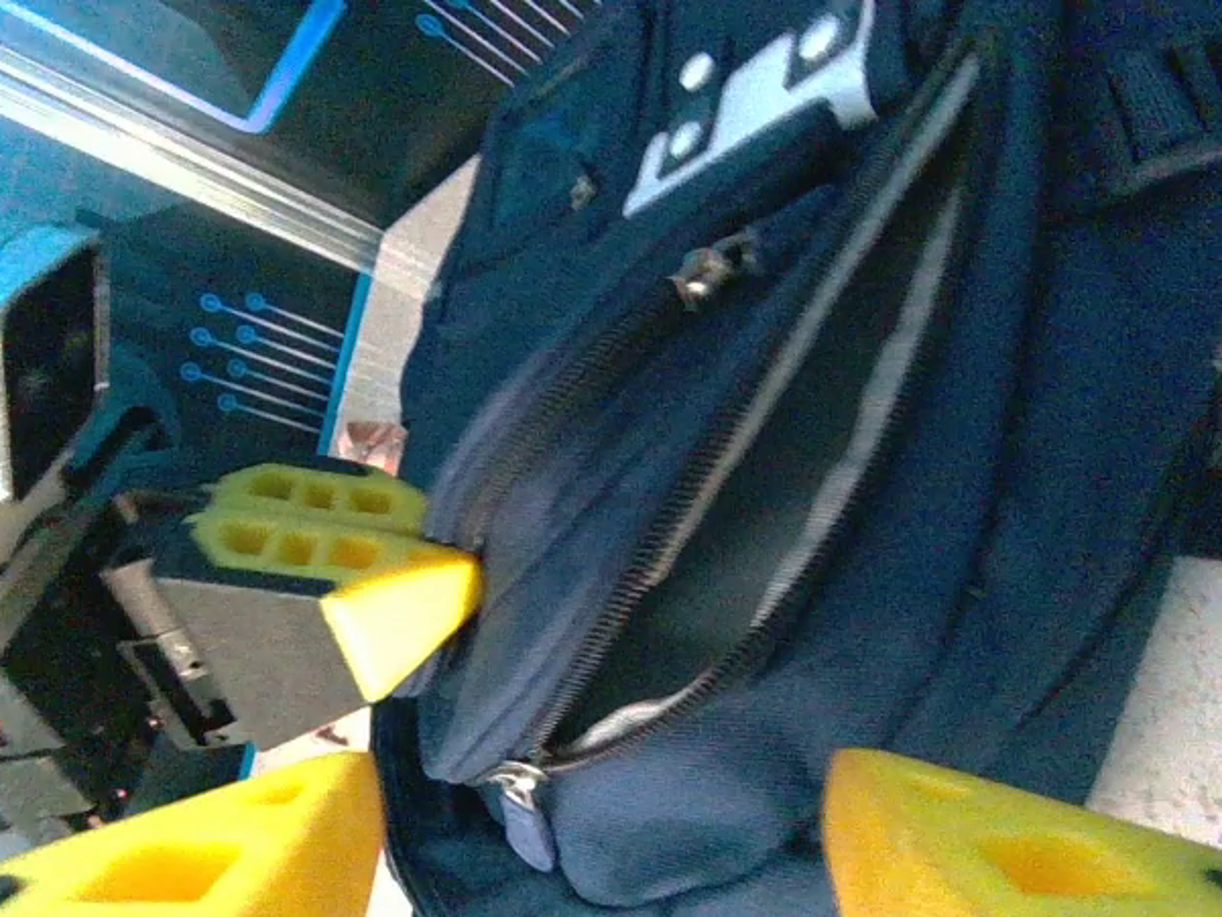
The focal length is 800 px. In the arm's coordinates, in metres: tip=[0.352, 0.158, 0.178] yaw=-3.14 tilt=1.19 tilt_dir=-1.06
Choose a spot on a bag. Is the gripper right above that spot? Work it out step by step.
Bag: pixel (812, 411)
Going straight down, the gripper lands at: (891, 821)
Gap right in the image: about 0.006 m (measured in the arm's xy plane; from this camera angle, the point appears left of the landing spot)
Gap up in the image: about 0.070 m
Image right, in the arm's axes = (cos(yaw), sin(yaw)) = (cos(-3.14), sin(-3.14)) = (-1.000, -0.002)
Image up, in the arm's axes = (-sin(yaw), cos(yaw)) = (0.002, -1.000)
Move = gap right * image right + gap up * image up = 0.006 * (-1.000, -0.002) + 0.070 * (0.002, -1.000) = (-0.006, -0.070) m
Target = tip + move = (0.352, 0.158) + (-0.006, -0.070) = (0.346, 0.088) m
Length of the move = sqrt((-0.006)^2 + (-0.070)^2) = 0.070 m
Lined up (within 0.02 m)? 0.070 >= 0.02, so no
